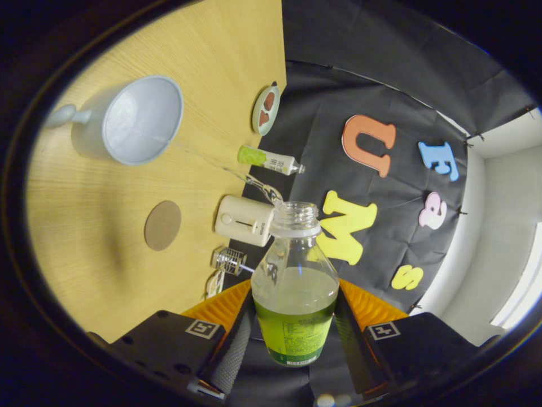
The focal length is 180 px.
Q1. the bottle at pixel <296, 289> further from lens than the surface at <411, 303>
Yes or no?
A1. No

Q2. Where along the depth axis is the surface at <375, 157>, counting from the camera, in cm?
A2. 71.8 cm

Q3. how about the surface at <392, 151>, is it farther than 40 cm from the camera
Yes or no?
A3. Yes

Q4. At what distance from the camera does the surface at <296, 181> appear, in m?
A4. 0.753 m

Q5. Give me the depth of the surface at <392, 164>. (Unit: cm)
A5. 71.8 cm

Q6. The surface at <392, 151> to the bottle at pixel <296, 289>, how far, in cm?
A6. 90.3 cm

